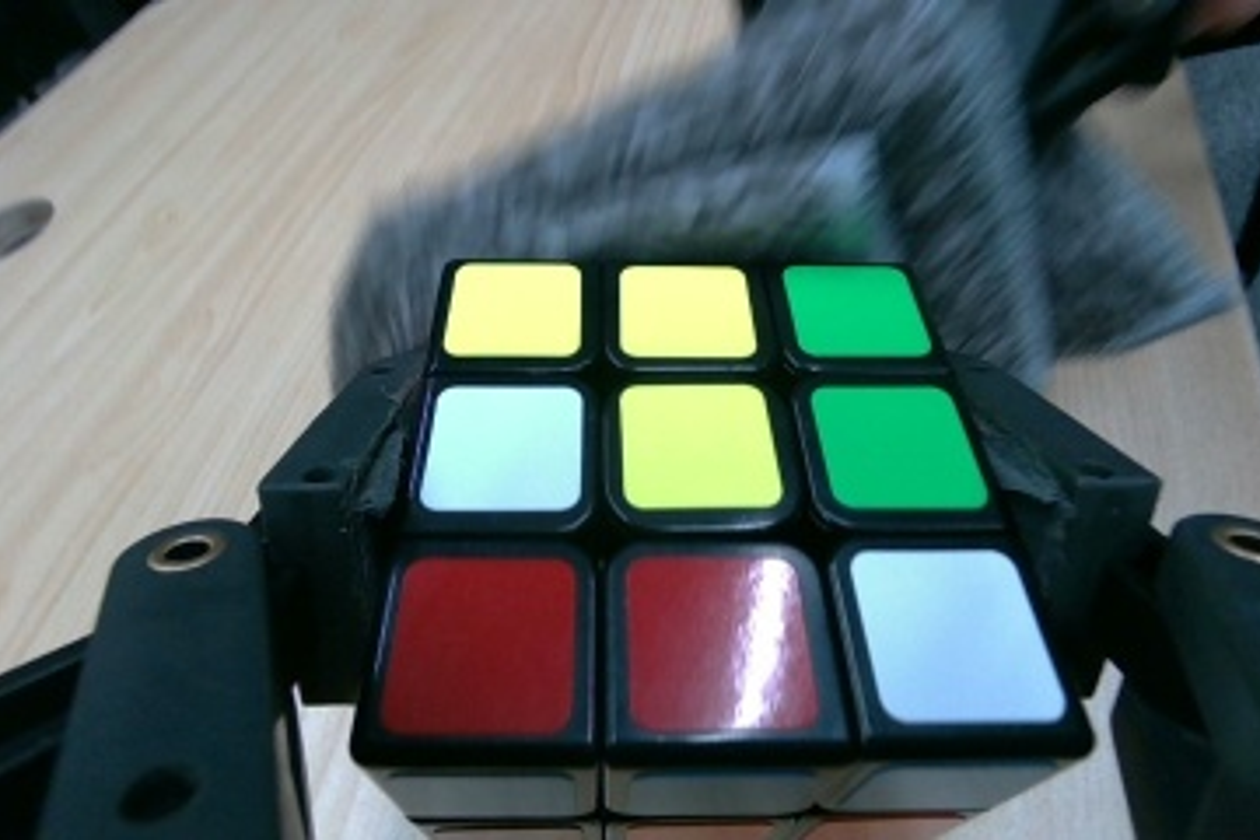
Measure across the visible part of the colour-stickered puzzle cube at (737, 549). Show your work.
Physical size ~ 5.8 cm
Opposite edges: (383, 549), (1016, 549)
Apparent size = 1016 - 383 = 633 px
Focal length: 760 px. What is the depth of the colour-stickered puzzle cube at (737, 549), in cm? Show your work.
Depth = focal length * physical size / apparent size = 760 * 5.8 / 633 = 7.0 cm
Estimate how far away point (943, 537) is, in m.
0.07
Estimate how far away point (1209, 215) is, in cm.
24.0
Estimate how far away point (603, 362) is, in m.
0.08
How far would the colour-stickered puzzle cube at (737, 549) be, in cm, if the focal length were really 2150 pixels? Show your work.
Depth = focal length * physical size / apparent size = 2150 * 5.8 / 633 = 19.7 cm
